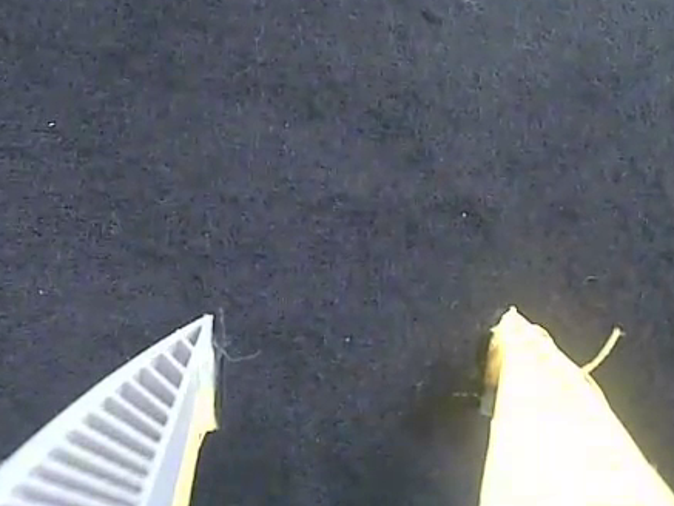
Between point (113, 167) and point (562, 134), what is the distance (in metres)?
0.144

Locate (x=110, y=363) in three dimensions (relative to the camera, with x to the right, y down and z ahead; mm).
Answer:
(-59, 29, 181)

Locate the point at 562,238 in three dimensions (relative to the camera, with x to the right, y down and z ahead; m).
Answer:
(0.073, -0.005, 0.232)

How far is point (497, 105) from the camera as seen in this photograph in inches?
8.86

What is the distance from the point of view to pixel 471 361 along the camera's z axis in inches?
8.62

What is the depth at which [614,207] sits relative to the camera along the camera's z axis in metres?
0.240

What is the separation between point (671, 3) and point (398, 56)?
11.0 cm

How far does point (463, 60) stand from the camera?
0.725 feet

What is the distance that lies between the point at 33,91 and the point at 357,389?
0.398ft

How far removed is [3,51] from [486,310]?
0.515ft

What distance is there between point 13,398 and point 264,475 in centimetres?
6.9

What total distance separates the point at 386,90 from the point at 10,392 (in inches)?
5.28

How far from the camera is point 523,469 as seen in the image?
0.092 meters

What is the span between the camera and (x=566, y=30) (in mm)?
235

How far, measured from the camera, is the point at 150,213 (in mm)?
185

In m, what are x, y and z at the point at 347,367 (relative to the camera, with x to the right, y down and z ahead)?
(0.003, 0.033, 0.204)

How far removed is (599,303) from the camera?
236 mm

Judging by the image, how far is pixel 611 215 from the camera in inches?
9.42
